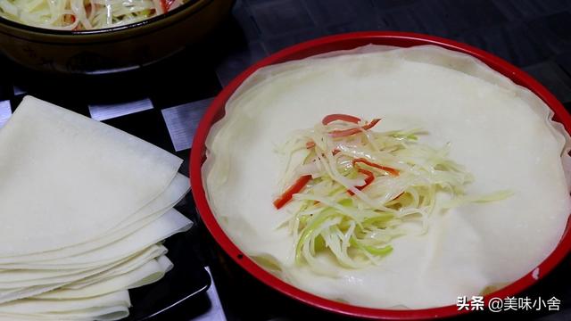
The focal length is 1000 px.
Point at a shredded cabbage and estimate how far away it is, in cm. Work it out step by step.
Position in the image: (361, 201)
Endpoints: (274, 202), (509, 192)
Size in pixels = sqrt((509 - 274)^2 + (202 - 192)^2) = 235 px
True size: about 12.6 cm
Depth = focal length * true size / size in pixels = 1000 * 12.6 / 235 = 53.6 cm
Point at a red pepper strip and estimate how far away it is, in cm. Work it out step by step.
Position in the image: (353, 130)
Endpoints: (329, 135), (380, 119)
Size in pixels = sqrt((380 - 329)^2 + (135 - 119)^2) = 53 px
True size: about 3.0 cm
Depth = focal length * true size / size in pixels = 1000 * 3.0 / 53 = 56.6 cm
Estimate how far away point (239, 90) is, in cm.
58.5
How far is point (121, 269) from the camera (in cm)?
50.6
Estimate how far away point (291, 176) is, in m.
0.549
